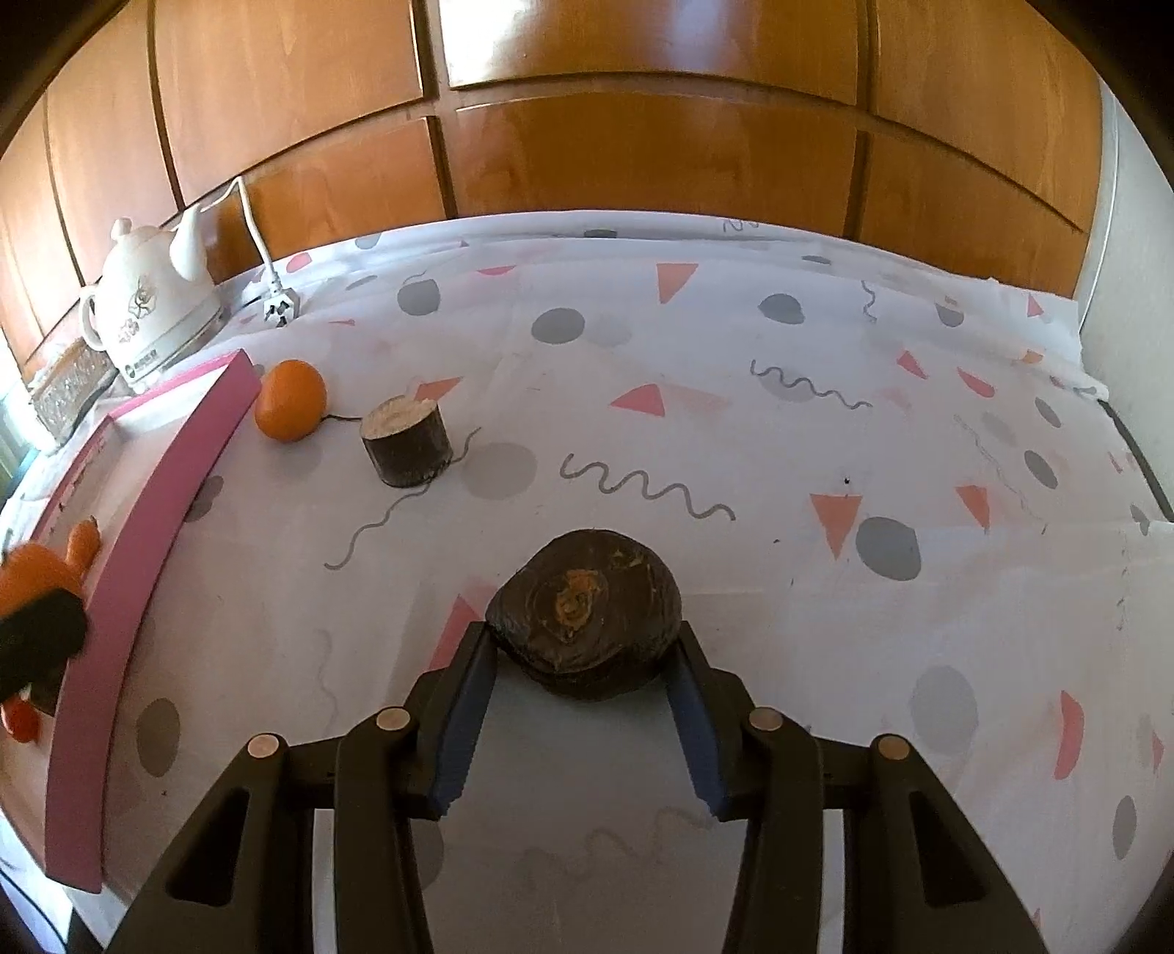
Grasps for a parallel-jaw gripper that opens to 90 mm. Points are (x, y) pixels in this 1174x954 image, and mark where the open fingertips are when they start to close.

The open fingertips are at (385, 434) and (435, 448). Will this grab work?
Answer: No

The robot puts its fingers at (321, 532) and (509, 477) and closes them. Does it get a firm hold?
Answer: No

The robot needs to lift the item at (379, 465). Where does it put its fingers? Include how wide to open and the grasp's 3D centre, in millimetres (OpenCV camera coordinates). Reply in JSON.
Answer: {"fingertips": [[348, 472], [468, 420]], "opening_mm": 55, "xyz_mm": [-69, -28, 175]}

